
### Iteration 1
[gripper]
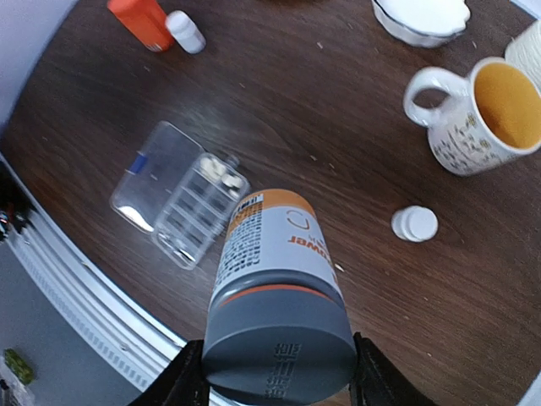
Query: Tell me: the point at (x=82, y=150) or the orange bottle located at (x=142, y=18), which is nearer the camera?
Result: The orange bottle located at (x=142, y=18) is in front.
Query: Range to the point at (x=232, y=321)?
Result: Estimated at 7.5 centimetres.

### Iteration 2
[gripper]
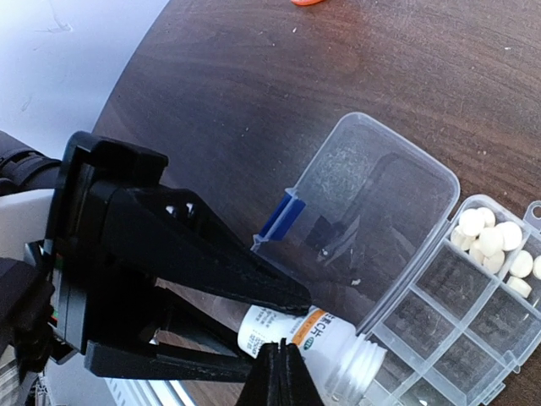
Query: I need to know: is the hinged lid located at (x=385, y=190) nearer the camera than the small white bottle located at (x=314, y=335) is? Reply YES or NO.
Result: NO
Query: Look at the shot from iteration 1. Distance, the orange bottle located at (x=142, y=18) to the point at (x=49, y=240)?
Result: Roughly 37.6 centimetres in a straight line.
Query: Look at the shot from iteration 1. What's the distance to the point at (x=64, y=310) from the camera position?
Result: Roughly 35.8 centimetres.
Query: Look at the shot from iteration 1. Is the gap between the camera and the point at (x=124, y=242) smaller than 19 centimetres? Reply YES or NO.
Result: NO
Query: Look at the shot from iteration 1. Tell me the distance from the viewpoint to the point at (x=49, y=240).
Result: I'd say 37.6 centimetres.
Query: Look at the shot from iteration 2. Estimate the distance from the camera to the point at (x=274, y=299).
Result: The camera is 9.8 centimetres from the point at (x=274, y=299).
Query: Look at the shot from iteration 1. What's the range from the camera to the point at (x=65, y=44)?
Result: Maybe 41.9 centimetres.
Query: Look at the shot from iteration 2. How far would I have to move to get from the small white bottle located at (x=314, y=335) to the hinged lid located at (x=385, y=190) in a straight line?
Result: Somewhere around 8.2 centimetres.
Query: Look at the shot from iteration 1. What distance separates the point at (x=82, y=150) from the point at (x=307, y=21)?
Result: 38.6 centimetres or so.
